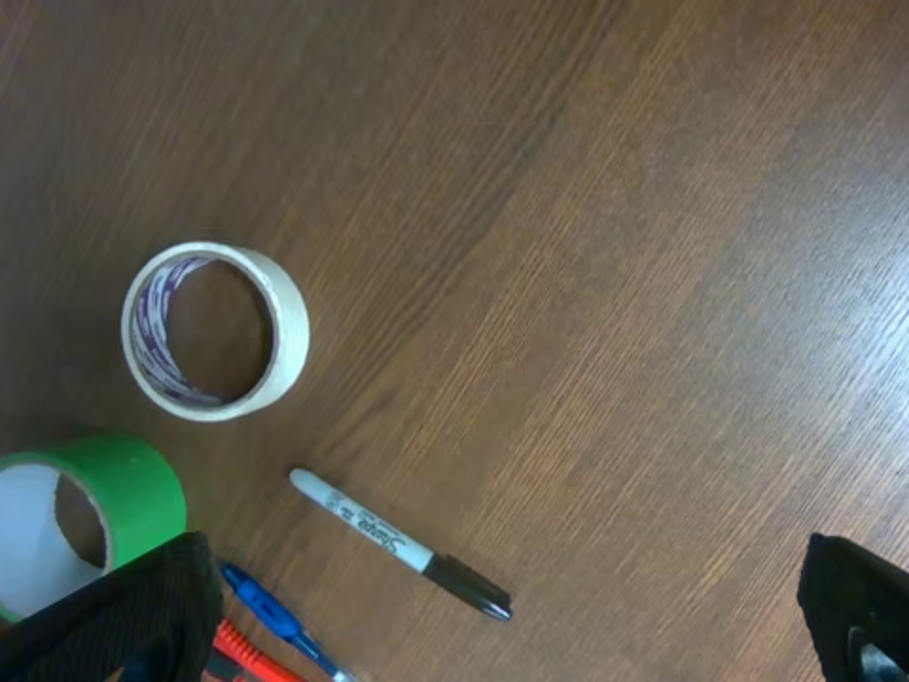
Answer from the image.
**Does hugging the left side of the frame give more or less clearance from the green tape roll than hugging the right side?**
less

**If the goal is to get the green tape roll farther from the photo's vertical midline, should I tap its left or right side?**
right

